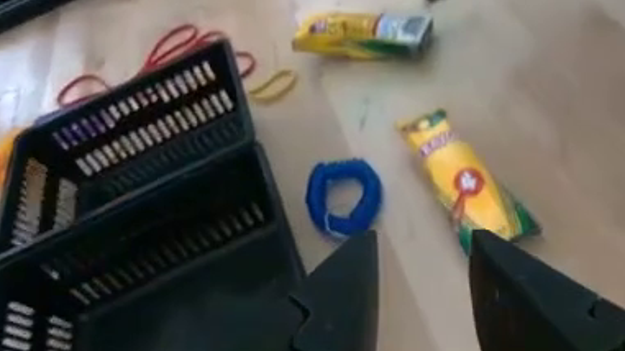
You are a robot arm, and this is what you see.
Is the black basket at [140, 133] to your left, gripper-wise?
yes
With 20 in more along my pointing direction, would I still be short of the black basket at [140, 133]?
no
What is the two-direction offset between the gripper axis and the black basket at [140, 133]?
left 7 in; down 2 in
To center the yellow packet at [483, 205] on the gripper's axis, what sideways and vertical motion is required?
right 2 in; down 2 in
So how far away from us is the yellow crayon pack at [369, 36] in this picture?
14 in
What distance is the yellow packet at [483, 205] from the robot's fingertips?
6 in
